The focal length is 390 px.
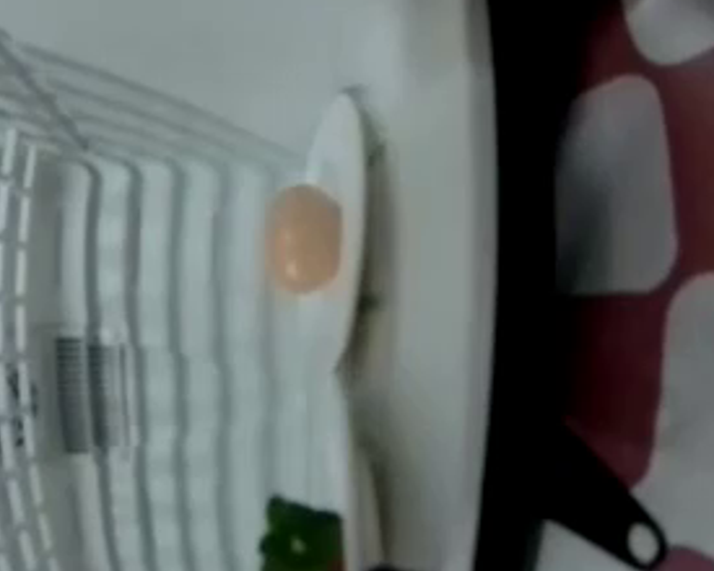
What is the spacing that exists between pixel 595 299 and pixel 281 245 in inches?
5.30

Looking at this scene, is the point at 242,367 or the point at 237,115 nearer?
the point at 237,115

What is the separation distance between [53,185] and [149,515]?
9.91 inches

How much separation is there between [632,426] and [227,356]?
243mm

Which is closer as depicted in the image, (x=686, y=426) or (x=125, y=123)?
(x=686, y=426)

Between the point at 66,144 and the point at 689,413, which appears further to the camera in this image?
the point at 66,144

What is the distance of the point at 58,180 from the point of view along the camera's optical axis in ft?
0.80

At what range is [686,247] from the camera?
0.09 metres

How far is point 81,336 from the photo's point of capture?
0.807 ft

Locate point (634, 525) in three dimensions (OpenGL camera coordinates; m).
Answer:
(0.087, -0.068, -0.089)

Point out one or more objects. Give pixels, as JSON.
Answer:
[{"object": "green strawberry leaf", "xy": [284, 541]}, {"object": "plate", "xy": [357, 525]}]

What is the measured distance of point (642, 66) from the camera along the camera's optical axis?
0.10 m

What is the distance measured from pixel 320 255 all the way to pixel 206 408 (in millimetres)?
154

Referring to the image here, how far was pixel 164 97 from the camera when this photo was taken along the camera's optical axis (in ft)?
0.65

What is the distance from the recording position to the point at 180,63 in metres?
0.18

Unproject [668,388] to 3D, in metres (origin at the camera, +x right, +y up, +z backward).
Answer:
(0.088, -0.024, -0.091)

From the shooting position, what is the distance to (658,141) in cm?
10.1

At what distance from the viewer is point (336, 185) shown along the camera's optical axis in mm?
191
